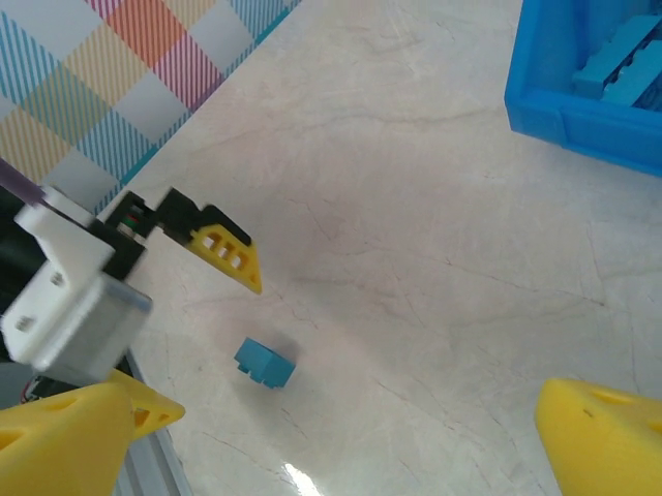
### Give me the width of the blue lego seen at (261,362), please. I need it in inches. No need to be exact. Use a full sentence.
The real width of the blue lego seen at (261,362) is roughly 1 inch.

### Which is at less depth: the blue lego seen at (261,362) or the blue bin? Use a full sentence.
When the blue lego seen at (261,362) and the blue bin are compared by distance to the camera, the closer is the blue bin.

